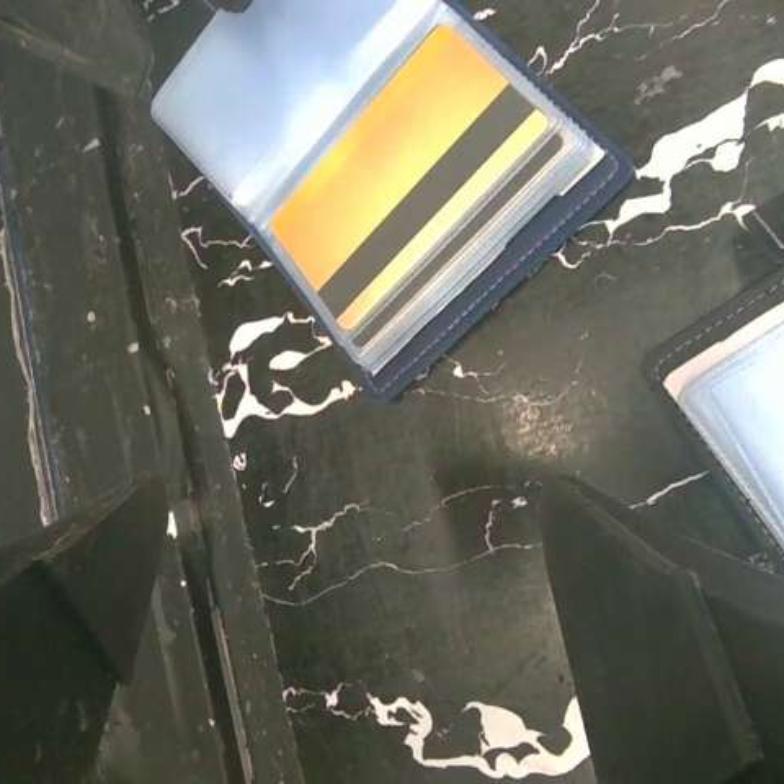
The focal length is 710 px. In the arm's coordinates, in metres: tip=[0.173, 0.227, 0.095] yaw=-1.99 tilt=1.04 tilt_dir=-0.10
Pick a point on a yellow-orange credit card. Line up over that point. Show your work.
Yellow-orange credit card: pixel (448, 139)
Where the gripper would land: (475, 480)
Gap right in the image: about 0.001 m
Gap up in the image: about 0.102 m
Image right, in the arm's axes = (cos(yaw), sin(yaw)) = (cos(-1.99), sin(-1.99)) = (-0.407, -0.913)
Image up, in the arm's axes = (-sin(yaw), cos(yaw)) = (0.913, -0.407)
Move = gap right * image right + gap up * image up = 0.001 * (-0.407, -0.913) + 0.102 * (0.913, -0.407) = (0.093, -0.042) m
Goal = tip + move = (0.173, 0.227) + (0.093, -0.042) = (0.266, 0.185) m
Length of the move = sqrt(0.093^2 + (-0.042)^2) = 0.102 m
Lined up already (within 0.02 m)? 0.102 >= 0.02, so no
